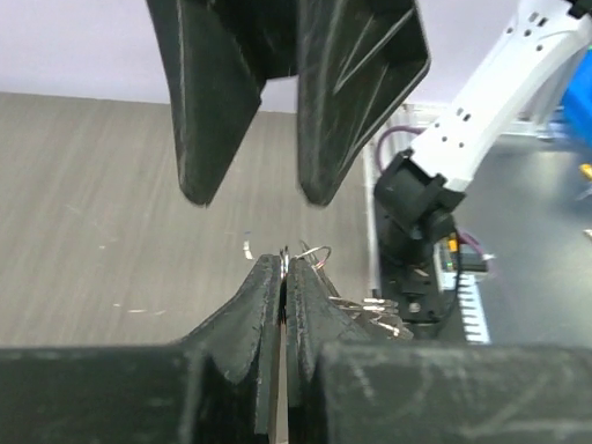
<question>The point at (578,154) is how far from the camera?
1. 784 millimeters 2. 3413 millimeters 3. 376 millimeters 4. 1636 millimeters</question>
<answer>1.</answer>
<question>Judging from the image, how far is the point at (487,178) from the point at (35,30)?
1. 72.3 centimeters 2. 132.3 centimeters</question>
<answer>1.</answer>
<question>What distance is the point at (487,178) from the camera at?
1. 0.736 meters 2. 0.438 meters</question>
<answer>1.</answer>
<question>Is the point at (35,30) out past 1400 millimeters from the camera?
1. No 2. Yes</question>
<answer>1.</answer>
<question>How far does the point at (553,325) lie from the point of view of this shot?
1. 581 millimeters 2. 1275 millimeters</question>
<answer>1.</answer>
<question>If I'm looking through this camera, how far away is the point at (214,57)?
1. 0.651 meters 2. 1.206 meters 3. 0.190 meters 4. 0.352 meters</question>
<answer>3.</answer>
